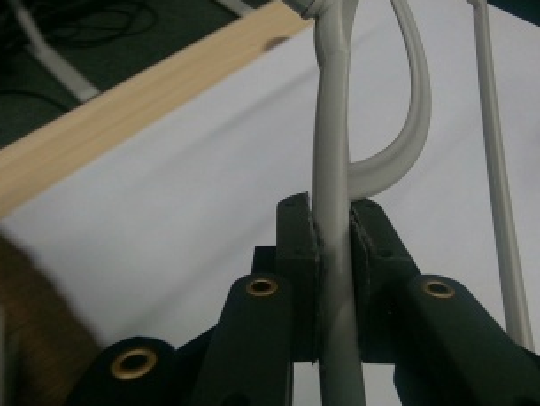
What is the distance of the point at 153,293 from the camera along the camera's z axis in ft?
0.96

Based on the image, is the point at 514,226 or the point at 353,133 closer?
the point at 514,226

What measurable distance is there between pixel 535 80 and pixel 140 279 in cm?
45.9

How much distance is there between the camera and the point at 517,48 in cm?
44.5

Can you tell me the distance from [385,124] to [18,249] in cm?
33.3

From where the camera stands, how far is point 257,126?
0.39 m

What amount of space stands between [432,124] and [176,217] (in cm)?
26.6

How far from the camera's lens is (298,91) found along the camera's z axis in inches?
16.20

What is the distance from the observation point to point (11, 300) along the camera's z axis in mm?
175

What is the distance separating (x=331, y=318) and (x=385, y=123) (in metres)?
0.34

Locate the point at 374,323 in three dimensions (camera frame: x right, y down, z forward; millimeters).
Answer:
(22, 25, 79)

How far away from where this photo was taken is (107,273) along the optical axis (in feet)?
0.99

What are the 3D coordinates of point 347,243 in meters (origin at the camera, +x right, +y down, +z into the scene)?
(0.018, 0.010, 0.089)

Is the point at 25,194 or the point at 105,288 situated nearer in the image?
the point at 105,288

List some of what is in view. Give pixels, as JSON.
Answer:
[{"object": "straight bar", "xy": [498, 183]}]

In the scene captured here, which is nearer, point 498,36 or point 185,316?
point 185,316

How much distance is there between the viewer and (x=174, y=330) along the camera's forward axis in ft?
0.91

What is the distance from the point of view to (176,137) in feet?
1.24
